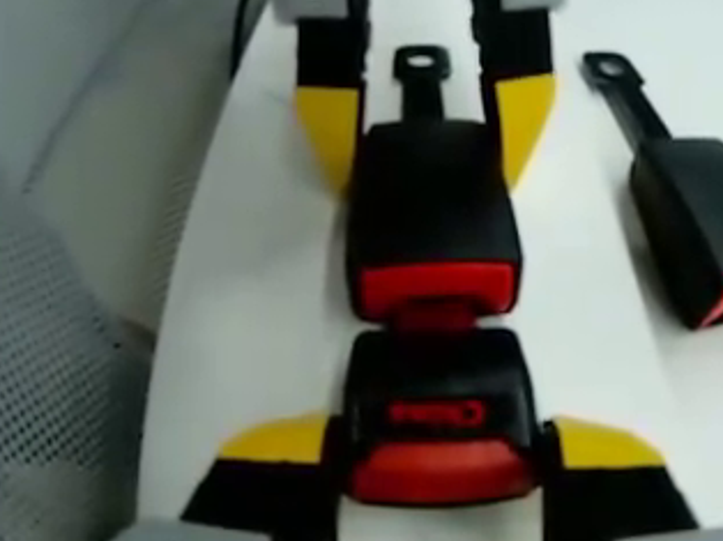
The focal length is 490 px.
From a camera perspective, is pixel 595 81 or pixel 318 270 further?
pixel 595 81

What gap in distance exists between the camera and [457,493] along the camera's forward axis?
10.6cm

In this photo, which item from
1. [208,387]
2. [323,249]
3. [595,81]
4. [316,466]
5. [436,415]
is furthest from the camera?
[595,81]

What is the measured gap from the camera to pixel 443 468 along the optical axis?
0.106 meters

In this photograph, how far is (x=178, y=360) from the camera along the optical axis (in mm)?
154

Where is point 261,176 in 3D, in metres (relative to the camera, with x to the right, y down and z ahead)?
(-0.041, -0.038, 0.194)

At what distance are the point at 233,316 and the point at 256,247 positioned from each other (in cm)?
2.8

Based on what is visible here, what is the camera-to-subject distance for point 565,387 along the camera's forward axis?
134 mm

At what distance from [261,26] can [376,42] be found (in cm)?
7.7

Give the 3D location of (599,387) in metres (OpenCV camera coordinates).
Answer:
(0.070, 0.037, 0.132)

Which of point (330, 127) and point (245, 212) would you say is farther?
point (245, 212)

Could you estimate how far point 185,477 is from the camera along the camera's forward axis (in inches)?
5.26

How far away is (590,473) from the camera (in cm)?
8.0

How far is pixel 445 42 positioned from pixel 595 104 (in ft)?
0.282

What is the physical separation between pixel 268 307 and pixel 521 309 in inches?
3.26

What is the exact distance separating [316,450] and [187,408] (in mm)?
68

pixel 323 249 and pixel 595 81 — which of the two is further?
pixel 595 81

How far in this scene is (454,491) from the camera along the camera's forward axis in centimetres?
10.6

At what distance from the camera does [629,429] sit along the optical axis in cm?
12.4

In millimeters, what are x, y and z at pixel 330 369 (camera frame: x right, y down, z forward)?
(-10, 30, 148)

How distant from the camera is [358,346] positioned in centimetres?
12.9

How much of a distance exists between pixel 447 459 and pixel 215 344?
8.6 cm

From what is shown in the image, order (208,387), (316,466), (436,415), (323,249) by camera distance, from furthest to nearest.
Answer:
(323,249) > (208,387) > (436,415) > (316,466)
